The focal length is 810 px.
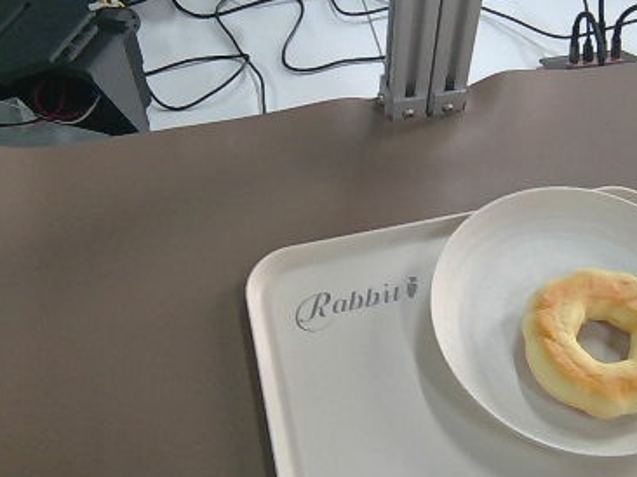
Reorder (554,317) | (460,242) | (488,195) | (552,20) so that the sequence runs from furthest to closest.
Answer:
1. (552,20)
2. (488,195)
3. (460,242)
4. (554,317)

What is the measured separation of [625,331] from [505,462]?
0.12 metres

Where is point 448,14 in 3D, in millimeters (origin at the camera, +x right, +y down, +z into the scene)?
(91, -158, 565)

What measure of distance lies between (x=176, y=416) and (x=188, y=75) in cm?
42.4

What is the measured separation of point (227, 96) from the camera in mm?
811

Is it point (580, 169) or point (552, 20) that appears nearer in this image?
point (580, 169)

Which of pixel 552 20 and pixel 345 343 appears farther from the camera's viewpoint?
pixel 552 20

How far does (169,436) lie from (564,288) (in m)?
0.26

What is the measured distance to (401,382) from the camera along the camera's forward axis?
20.21 inches

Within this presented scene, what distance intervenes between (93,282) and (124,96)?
0.21m

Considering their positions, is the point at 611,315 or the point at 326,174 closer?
the point at 611,315

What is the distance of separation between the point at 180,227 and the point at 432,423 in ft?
0.75

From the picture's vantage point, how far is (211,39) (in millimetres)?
860

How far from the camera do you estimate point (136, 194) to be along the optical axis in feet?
2.00

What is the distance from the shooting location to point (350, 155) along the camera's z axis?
624 millimetres

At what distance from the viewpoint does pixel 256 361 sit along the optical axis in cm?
52.7

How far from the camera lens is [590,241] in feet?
1.84

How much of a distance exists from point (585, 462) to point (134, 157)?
389 mm

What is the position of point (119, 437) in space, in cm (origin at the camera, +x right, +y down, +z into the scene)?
(-11.9, 12.0, 50.3)

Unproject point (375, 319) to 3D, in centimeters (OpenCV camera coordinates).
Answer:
(3.8, 5.4, 54.0)

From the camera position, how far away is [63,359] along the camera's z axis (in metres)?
0.54

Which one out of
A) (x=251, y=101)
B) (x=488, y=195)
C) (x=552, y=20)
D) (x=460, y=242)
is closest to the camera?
(x=460, y=242)

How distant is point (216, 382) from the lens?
52.1 cm
